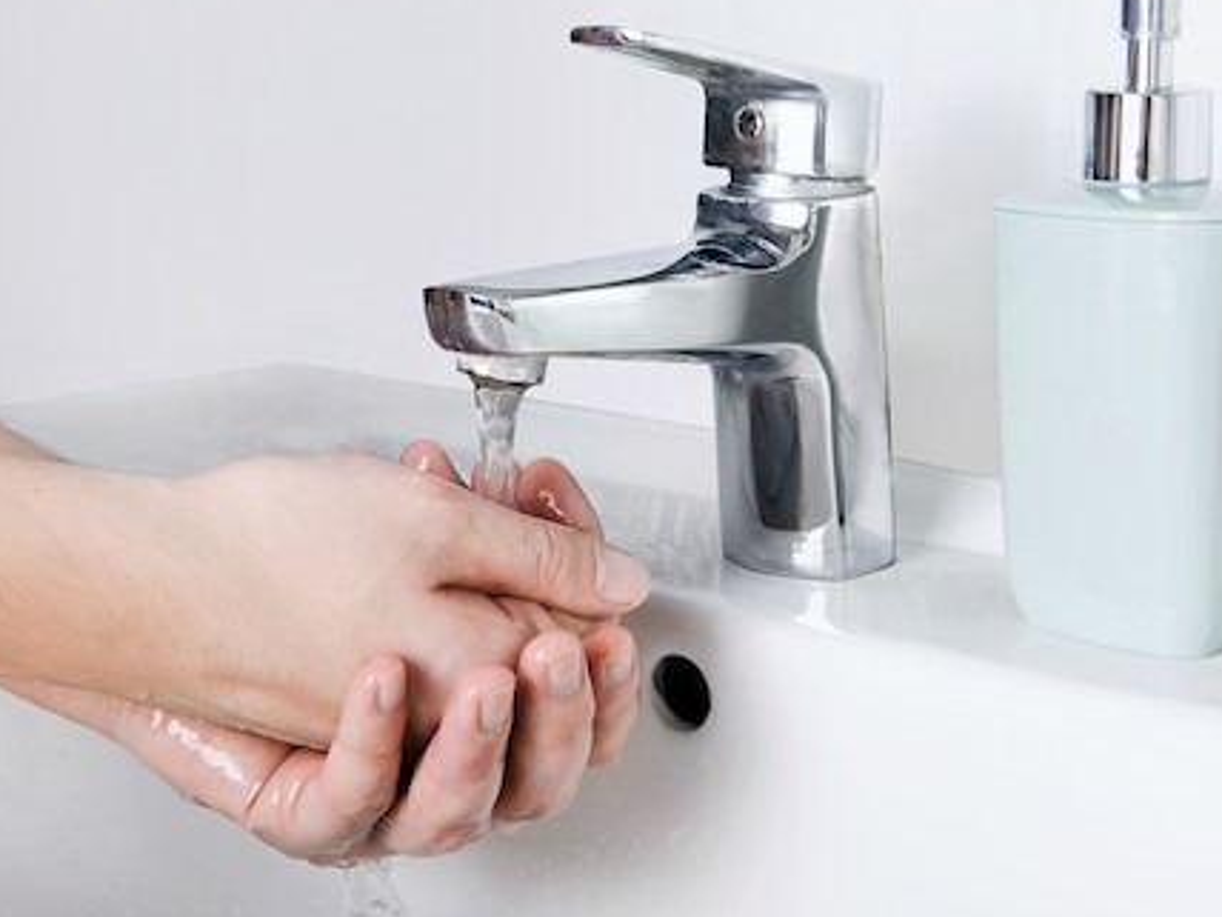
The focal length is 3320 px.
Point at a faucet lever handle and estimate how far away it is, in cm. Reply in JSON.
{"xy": [763, 107], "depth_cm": 88.3}
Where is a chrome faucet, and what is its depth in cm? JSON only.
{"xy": [740, 312], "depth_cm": 88.8}
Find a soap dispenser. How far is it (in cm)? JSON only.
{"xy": [1143, 355], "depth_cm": 83.2}
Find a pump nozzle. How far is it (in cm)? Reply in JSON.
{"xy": [1149, 69], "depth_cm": 84.2}
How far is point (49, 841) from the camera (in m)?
0.946
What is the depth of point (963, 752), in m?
0.864
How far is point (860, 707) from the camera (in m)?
0.884
